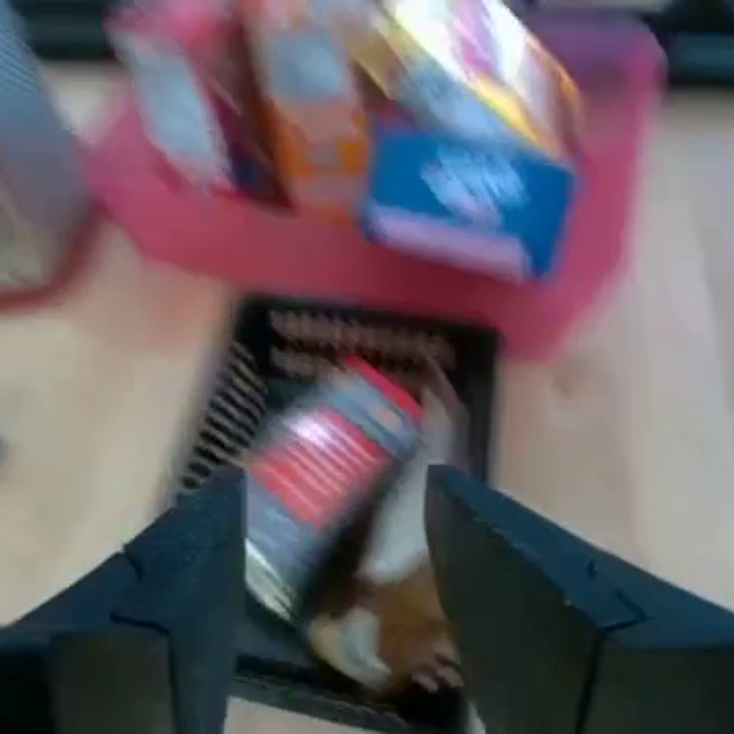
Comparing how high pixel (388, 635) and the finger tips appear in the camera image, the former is lower.
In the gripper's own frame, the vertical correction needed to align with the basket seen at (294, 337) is 29 millimetres down.
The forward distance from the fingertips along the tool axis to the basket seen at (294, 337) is 183 millimetres.
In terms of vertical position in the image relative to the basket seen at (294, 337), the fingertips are further down.
